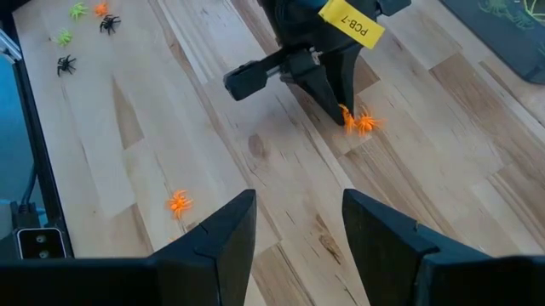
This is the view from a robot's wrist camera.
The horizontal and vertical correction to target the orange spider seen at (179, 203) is 12.1cm left and 10.7cm down.
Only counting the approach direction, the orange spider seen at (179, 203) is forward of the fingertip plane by 17.4cm.
